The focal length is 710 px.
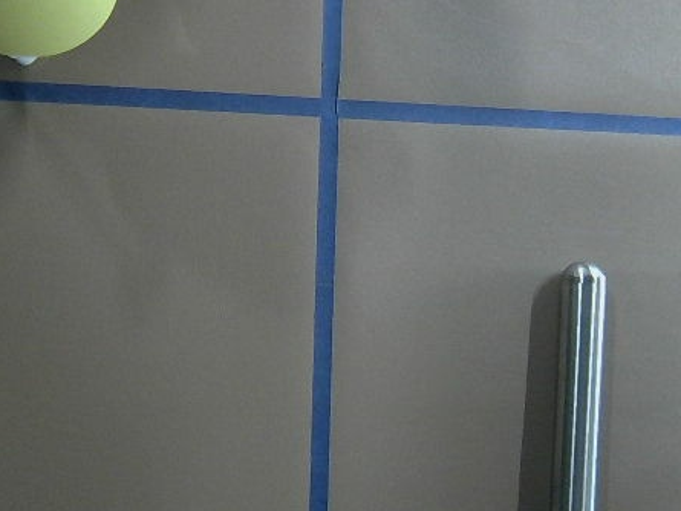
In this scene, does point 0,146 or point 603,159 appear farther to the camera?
point 603,159

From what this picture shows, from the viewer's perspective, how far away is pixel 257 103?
37.4 centimetres

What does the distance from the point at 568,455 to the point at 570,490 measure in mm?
18

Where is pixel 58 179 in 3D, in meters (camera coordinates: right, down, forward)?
(-0.141, -0.038, 0.365)

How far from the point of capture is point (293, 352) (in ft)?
1.224

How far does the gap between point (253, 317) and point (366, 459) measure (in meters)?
0.097

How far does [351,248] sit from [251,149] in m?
0.073

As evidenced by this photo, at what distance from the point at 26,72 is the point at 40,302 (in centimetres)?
11.5

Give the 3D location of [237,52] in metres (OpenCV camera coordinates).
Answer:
(-0.053, -0.104, 0.373)

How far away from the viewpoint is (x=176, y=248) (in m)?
0.369

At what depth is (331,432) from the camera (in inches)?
14.73

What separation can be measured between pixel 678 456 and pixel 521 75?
0.230 meters

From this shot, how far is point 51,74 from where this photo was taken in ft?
1.198

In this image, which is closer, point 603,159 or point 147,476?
point 147,476

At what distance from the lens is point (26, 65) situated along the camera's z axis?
14.34 inches

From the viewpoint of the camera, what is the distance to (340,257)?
1.234 ft

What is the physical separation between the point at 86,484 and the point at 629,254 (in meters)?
0.314

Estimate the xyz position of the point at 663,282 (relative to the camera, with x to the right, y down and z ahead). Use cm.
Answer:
(18.0, 1.5, 39.1)

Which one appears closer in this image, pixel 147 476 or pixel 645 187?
pixel 147 476

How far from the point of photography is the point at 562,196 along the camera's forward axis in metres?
0.387

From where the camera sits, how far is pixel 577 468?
0.368 metres
